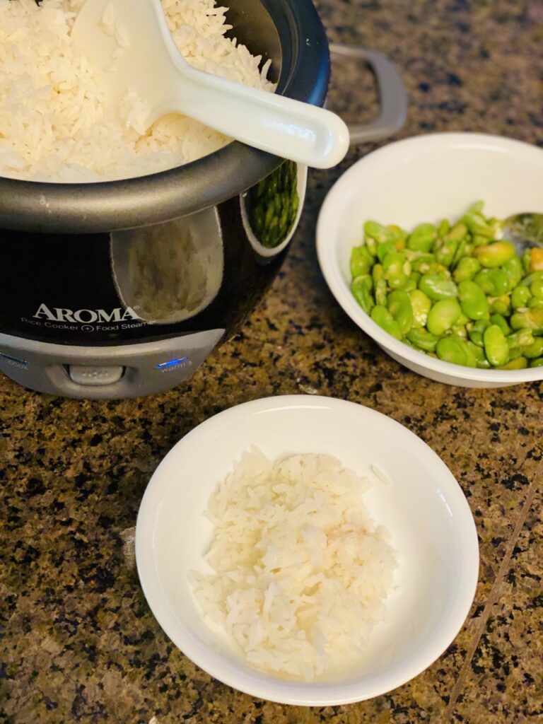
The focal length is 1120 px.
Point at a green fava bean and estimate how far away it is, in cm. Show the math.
Pixel: (401, 309)
Edges: (395, 290), (408, 331)
Apparent span = √((408 − 395)² + (331 − 290)²) = 43 px
Actual span ≈ 2.2 cm
Distance from the camera = focal length × actual span ÷ apparent span = 1120 × 2.2 ÷ 43 = 57.3 cm
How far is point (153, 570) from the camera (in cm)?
45.9
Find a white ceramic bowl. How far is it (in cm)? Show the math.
Pixel: (393, 505)
Edges: (141, 505), (477, 572)
Apparent span = √((477 − 141)² + (572 − 505)²) = 343 px
Actual span ≈ 15.1 cm
Distance from the camera = focal length × actual span ÷ apparent span = 1120 × 15.1 ÷ 343 = 49.3 cm
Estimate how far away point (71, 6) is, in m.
0.523
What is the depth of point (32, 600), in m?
0.496
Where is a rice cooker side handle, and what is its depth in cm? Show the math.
Pixel: (385, 93)
Edges: (368, 50), (387, 137)
Apparent span = √((387 − 368)² + (137 − 50)²) = 89 px
Actual span ≈ 5.7 cm
Distance from the camera = focal length × actual span ÷ apparent span = 1120 × 5.7 ÷ 89 = 71.7 cm
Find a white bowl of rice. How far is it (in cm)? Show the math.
Pixel: (306, 551)
Edges: (141, 511), (474, 590)
Apparent span = √((474 − 141)² + (590 − 511)²) = 342 px
Actual span ≈ 15.0 cm
Distance from the camera = focal length × actual span ÷ apparent span = 1120 × 15.0 ÷ 342 = 49.1 cm
